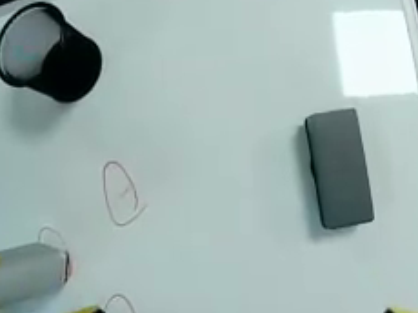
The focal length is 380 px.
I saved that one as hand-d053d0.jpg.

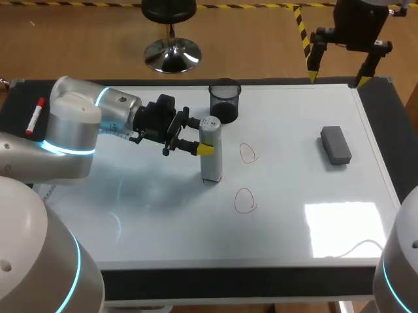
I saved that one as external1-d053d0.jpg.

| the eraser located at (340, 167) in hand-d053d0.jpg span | 4 inches. |
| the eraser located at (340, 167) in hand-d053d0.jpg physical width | 2 inches. |
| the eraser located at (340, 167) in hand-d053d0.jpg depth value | 14 inches. |
